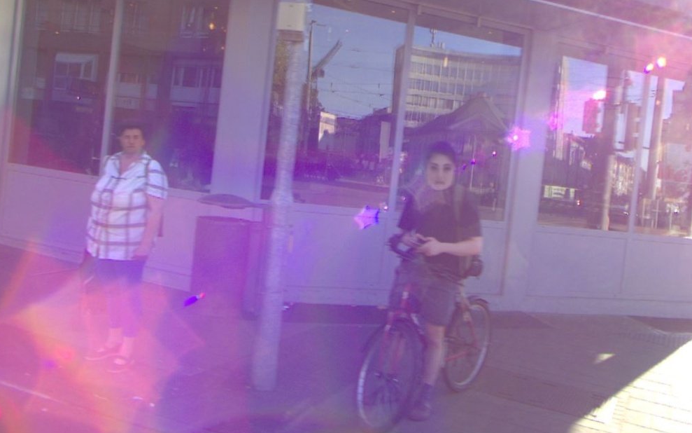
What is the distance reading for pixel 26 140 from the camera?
8.56 m

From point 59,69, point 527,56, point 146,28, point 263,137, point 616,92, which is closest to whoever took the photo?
point 263,137

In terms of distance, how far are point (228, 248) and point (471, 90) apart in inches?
455

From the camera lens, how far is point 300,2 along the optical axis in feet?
14.6

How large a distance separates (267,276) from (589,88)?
32.6 ft

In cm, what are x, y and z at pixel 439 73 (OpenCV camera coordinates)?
(193, -279, 1386)

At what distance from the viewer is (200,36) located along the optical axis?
13931 millimetres

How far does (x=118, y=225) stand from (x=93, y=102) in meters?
14.1

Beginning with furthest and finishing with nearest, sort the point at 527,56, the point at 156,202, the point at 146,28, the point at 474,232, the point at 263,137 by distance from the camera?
the point at 146,28 > the point at 527,56 > the point at 263,137 > the point at 156,202 > the point at 474,232

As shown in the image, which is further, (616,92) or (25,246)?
(616,92)

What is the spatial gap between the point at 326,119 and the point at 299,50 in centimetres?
1089

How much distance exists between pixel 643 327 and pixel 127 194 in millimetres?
5987

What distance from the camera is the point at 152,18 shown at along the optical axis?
12.7m

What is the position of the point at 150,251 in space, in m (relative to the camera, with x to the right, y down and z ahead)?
(-1.27, 0.22, 4.75)

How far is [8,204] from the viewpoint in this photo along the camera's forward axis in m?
8.33

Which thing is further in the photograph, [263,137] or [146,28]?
[146,28]

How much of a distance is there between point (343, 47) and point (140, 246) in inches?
327

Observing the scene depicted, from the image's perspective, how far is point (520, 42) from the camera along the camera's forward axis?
25.5ft

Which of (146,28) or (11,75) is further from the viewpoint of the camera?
(146,28)

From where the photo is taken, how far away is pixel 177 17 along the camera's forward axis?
40.5 feet

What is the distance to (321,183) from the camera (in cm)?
1256

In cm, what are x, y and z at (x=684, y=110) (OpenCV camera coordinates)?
(702, -211, 1356)

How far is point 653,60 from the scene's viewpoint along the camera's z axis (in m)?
8.00
